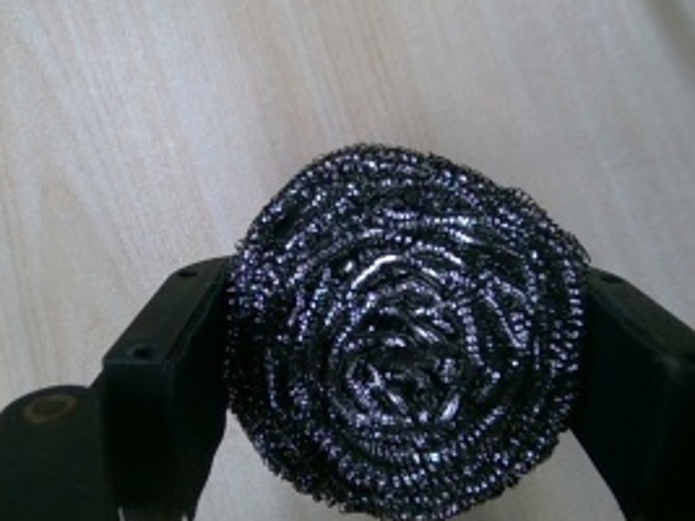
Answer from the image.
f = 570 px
Q1. Can you estimate how wide the round steel-wool scourer actually is?
A. 1.8 inches B. 3.4 inches
A1. A

Q2. How far off is the round steel-wool scourer from whoever took this picture?
A. 2.6 inches B. 4.2 inches C. 1.0 inches D. 1.7 inches
A2. A

